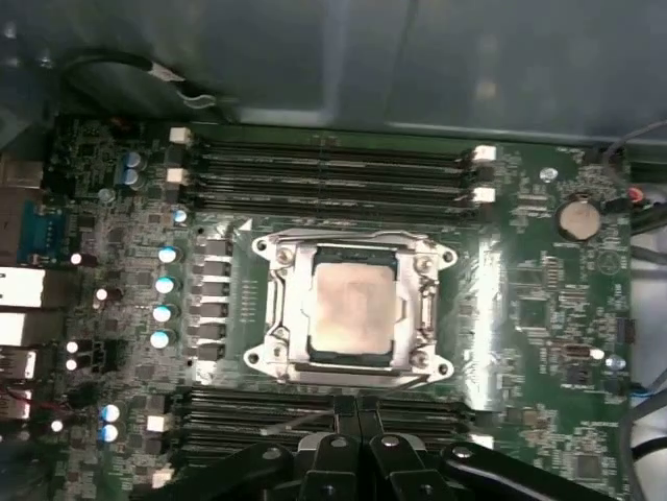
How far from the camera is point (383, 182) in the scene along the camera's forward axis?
0.212 m

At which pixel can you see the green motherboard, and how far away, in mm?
(533, 302), 209 mm

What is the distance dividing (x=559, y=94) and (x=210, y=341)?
0.192 meters

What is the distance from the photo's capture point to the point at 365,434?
4.88 inches

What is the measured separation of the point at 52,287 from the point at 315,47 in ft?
0.509

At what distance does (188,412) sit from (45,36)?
0.167m

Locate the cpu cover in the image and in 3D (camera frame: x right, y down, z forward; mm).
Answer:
[355,242], at (13, -6, 208)

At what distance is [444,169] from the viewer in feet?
0.694

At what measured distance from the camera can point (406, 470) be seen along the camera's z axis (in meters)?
0.098

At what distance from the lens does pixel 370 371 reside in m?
0.200

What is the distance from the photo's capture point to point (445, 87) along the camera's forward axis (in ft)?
0.558

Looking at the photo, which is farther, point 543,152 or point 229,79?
point 543,152

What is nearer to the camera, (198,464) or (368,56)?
(368,56)

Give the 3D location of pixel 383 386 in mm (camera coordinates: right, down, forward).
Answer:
(25, 64, 202)

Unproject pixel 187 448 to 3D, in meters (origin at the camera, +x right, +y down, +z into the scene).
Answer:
(-0.069, 0.092, 0.197)

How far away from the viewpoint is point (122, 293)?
0.678 ft

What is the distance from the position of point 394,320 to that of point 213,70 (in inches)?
5.44

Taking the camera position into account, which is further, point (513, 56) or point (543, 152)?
point (543, 152)

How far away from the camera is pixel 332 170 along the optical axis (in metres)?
0.211
